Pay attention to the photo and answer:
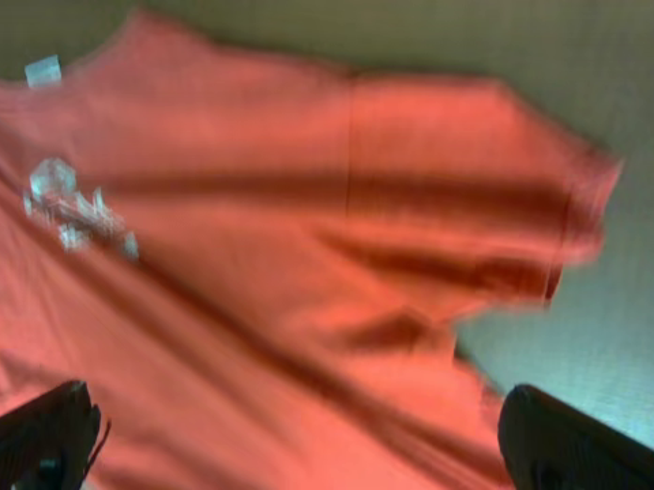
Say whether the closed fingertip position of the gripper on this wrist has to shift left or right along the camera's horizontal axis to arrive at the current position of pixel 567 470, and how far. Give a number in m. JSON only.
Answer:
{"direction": "right", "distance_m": 0.047}

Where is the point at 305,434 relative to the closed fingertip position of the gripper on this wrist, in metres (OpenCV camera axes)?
(-0.010, 0.109, 0.238)

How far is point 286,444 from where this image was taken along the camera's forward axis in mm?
337

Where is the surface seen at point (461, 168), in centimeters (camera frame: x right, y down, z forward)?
(8.3, -4.8, 28.2)

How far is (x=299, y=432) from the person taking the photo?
0.333 metres

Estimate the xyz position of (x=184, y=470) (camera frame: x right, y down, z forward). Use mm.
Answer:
(-117, 185, 354)

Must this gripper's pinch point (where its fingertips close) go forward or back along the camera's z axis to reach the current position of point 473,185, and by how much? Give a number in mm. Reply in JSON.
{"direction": "forward", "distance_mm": 187}

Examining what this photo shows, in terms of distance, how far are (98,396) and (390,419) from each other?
24.5 centimetres

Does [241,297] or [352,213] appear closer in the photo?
[352,213]

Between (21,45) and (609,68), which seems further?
(21,45)

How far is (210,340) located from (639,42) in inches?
13.11

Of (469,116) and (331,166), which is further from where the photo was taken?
(331,166)

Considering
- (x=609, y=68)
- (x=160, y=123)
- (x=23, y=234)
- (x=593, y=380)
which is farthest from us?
(x=23, y=234)

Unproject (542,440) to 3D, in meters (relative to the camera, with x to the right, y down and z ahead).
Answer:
(0.039, 0.036, 0.083)

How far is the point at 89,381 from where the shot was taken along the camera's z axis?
0.362 meters

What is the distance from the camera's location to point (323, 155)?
0.298 m

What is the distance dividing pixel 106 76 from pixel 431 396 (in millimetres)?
331

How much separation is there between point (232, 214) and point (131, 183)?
86 millimetres

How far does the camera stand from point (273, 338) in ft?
1.068

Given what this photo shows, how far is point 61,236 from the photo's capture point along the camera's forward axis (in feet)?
1.151

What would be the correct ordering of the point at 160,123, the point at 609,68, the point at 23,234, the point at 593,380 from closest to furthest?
the point at 609,68, the point at 593,380, the point at 160,123, the point at 23,234

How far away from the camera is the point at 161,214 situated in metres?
0.329

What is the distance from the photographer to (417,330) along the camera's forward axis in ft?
0.994

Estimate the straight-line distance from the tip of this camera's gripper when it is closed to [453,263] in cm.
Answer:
21.7

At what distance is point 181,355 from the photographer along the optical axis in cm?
34.0

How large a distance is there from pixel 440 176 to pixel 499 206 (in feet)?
0.131

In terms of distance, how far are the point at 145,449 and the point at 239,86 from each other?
0.300 metres
